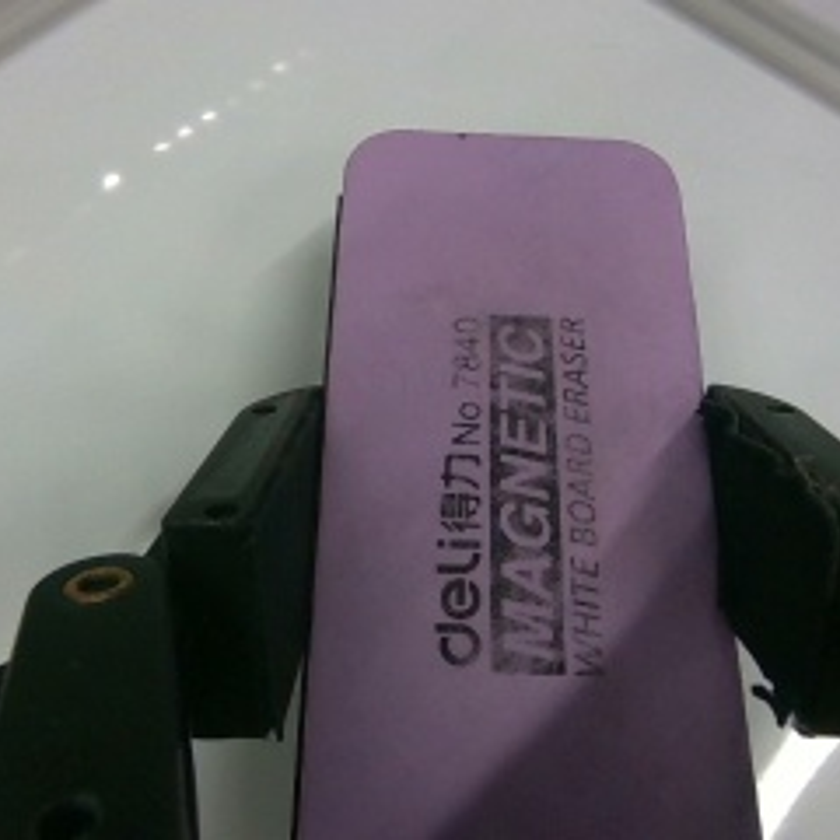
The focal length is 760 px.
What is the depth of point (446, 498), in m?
0.085
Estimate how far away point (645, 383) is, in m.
0.092
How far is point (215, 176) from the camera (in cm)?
14.9
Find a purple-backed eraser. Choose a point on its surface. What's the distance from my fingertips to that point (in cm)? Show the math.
Where the fingertips would meet: at (505, 471), depth ≈ 11.4 cm
Purple-backed eraser: at (526, 708), depth ≈ 7.7 cm
Forward = object depth - fingertip depth = 7.7 - 11.4 = -3.7 cm
Right of the fingertips ≈ -0.1 cm
Down from the fingertips ≈ 2.2 cm
Straight-line distance = √(forward² + right² + down²) = √((-3.7)² + (-0.1)² + 2.2²) = 4.3 cm
